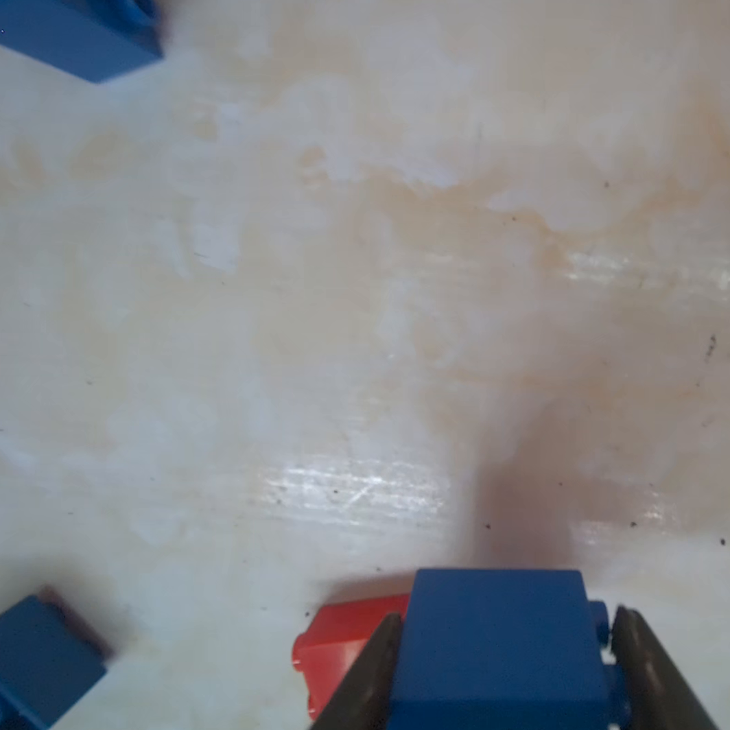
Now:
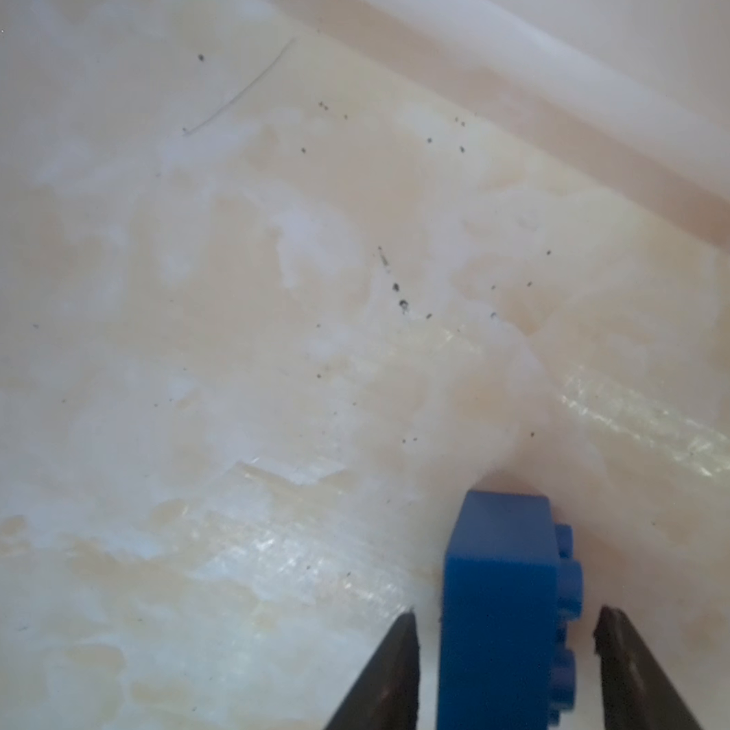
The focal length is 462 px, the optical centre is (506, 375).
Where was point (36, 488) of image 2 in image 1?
out of view
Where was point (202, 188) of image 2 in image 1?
out of view
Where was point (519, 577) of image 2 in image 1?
moved
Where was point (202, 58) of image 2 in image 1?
out of view
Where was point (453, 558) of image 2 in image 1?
moved
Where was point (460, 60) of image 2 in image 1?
out of view
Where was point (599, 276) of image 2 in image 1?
out of view
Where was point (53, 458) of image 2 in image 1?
out of view
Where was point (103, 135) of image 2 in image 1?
out of view
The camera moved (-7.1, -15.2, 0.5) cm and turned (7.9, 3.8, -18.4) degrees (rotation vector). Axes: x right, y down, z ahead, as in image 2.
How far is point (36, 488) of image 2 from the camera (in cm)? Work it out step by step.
Same point in image 1: out of view, so can't triangulate
Estimated depth ~ 11.0 cm
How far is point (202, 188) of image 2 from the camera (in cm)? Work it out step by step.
Same point in image 1: out of view, so can't triangulate
Estimated depth ~ 10.4 cm
